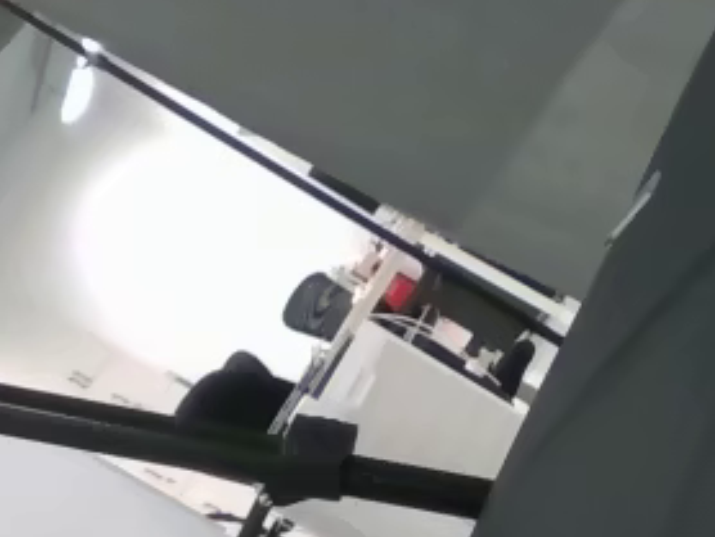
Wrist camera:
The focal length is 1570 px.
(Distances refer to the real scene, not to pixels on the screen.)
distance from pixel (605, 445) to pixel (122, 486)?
Roughly 183.0 cm.
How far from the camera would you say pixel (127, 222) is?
Roughly 579.5 cm.
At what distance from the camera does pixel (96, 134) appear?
Roughly 584.8 cm.
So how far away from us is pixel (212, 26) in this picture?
Roughly 190.3 cm.
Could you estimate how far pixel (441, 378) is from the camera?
Roughly 235.1 cm.
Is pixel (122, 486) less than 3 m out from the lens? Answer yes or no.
Yes.
